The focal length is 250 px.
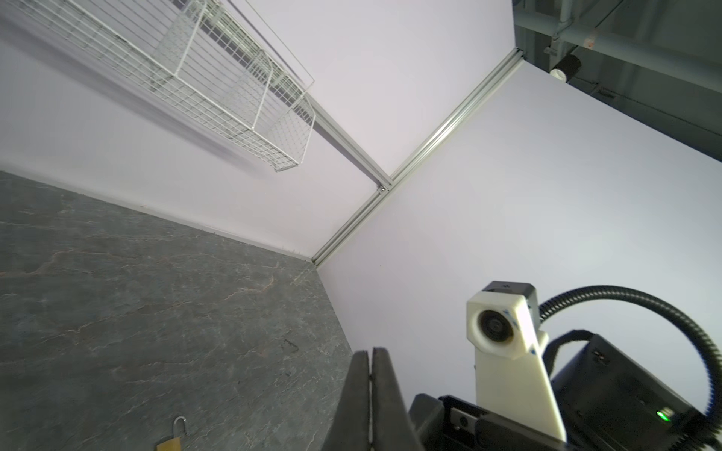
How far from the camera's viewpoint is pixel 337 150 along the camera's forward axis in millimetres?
723

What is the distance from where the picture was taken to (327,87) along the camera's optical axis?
56.7cm

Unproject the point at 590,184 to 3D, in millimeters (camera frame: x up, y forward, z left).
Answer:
(89, 635, -563)

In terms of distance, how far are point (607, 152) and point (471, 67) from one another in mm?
415

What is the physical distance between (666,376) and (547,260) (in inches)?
10.66

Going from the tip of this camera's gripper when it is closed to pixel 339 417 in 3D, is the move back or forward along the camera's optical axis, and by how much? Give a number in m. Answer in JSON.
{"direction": "back", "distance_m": 0.030}

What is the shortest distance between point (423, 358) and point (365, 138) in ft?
1.952

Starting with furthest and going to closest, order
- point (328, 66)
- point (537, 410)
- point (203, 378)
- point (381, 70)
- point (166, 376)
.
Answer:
point (381, 70)
point (328, 66)
point (203, 378)
point (166, 376)
point (537, 410)

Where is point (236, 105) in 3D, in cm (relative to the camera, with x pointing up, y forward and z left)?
(21.8, 50.8, 25.9)

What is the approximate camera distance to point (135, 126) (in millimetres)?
462

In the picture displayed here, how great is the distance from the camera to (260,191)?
2.226ft

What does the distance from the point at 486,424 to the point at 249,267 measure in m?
0.623

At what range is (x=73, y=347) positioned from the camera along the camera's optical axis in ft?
1.026

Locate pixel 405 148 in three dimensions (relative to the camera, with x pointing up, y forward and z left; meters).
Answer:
(0.227, 0.833, -0.131)

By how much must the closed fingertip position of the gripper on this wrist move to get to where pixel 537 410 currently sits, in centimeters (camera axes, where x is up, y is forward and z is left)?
(-5.3, 5.4, -10.1)

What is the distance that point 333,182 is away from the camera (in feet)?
2.600

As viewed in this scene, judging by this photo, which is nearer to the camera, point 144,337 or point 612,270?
point 144,337

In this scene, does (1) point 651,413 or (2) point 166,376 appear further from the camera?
(2) point 166,376

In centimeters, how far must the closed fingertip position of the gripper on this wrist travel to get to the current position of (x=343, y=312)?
79.9

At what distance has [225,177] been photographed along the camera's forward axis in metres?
0.607

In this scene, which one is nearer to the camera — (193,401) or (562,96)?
(193,401)

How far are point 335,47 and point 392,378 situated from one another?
590 millimetres

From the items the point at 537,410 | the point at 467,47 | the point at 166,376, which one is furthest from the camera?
the point at 467,47

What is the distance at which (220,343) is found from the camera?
0.456 m

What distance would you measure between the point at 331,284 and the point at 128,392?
2.028ft

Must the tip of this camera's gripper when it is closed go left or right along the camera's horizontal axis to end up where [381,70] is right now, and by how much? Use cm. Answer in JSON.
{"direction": "right", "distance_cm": 3.8}

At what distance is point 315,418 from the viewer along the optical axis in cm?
50.2
